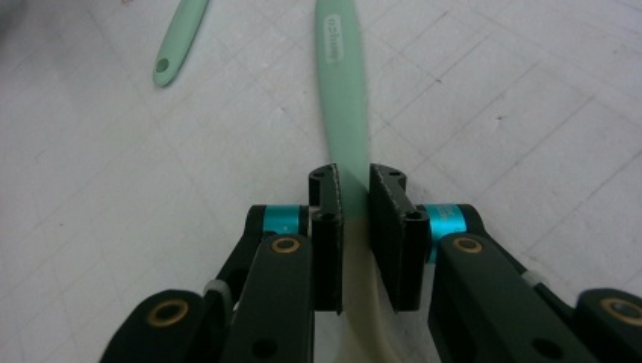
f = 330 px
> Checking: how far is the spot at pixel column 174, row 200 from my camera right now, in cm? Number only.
13.4
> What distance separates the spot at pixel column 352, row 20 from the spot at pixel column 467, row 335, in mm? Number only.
125
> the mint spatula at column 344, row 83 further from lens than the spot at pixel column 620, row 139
Yes.
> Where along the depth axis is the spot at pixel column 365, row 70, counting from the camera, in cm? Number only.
12.7
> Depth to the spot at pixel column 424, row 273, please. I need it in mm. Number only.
80
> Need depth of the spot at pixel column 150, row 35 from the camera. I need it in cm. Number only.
17.7
